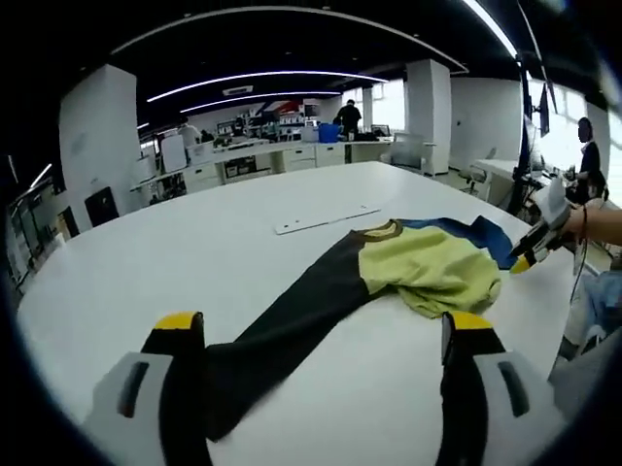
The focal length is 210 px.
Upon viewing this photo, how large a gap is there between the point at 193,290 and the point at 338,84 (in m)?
7.675

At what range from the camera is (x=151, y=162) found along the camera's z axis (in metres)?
1.624

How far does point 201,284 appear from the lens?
0.324 metres

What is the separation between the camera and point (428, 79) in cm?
294.8

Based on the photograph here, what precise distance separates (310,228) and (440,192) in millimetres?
541

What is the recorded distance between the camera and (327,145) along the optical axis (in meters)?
2.338

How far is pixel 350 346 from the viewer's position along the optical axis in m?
0.222

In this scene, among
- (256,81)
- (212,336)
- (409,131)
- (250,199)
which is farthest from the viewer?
(256,81)

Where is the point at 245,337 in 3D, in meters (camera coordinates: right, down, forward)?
(-0.100, 0.144, 0.232)

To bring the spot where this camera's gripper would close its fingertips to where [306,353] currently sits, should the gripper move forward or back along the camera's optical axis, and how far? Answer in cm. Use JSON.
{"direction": "forward", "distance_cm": 9.1}

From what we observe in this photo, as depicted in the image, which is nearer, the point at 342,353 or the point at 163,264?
the point at 342,353

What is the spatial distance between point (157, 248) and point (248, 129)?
222.65 inches

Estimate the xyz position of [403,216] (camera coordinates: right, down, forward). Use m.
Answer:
(0.225, -0.035, 0.521)

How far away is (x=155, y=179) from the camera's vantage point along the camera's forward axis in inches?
65.61

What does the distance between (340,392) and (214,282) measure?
0.922 ft

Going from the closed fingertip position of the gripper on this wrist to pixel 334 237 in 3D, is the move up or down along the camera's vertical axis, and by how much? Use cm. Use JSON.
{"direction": "up", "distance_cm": 3.2}

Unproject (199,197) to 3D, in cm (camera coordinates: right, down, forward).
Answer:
(-54.2, -14.1, 80.0)

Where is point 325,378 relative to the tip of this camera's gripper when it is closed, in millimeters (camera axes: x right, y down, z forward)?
(8, 117, 61)

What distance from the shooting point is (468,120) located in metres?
3.340

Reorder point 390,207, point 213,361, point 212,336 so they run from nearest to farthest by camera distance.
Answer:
1. point 213,361
2. point 212,336
3. point 390,207

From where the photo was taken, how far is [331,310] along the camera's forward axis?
0.266m

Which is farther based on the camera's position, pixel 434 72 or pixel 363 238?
pixel 434 72

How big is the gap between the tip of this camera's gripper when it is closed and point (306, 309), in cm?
16.1

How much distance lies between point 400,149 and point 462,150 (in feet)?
8.790

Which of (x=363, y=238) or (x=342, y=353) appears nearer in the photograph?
(x=342, y=353)

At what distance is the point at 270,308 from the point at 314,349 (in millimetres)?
94

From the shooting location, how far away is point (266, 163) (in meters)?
4.561
